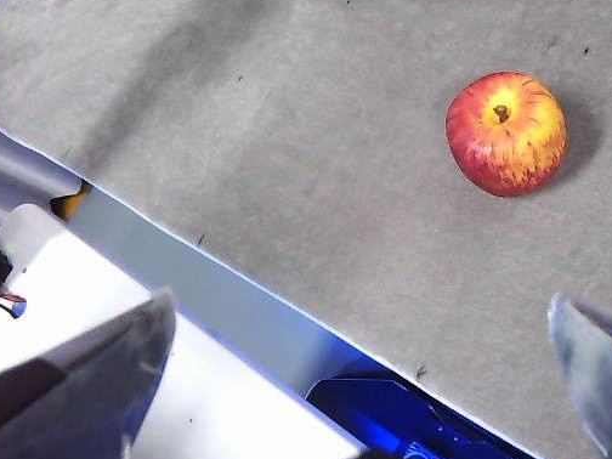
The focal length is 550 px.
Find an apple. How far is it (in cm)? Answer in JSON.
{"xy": [506, 135], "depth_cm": 31.3}
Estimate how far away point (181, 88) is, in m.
0.54
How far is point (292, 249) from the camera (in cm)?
41.9
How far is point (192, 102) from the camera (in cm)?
52.3
